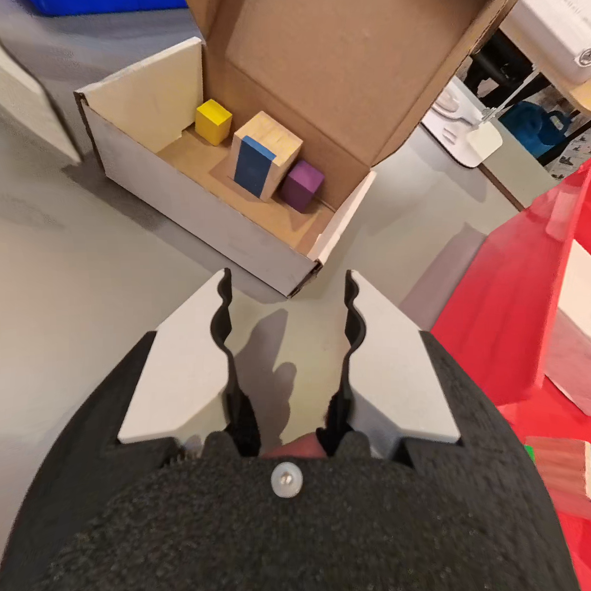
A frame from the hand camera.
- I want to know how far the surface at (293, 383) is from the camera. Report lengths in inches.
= 6.9
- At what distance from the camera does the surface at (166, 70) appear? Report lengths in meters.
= 0.169
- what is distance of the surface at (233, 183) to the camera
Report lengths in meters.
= 0.215
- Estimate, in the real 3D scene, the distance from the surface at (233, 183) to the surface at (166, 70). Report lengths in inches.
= 3.0
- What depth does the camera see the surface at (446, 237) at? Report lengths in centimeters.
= 29.4
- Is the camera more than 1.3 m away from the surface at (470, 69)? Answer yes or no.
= yes
